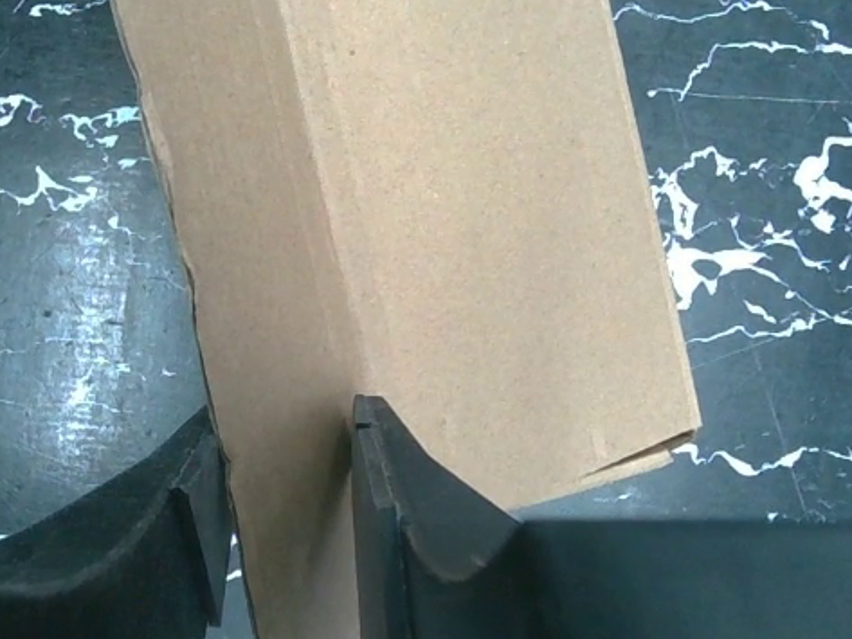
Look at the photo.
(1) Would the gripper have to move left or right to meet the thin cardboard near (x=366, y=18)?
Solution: Hmm, right.
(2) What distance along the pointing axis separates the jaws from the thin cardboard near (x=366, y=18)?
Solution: About 7.0 cm.
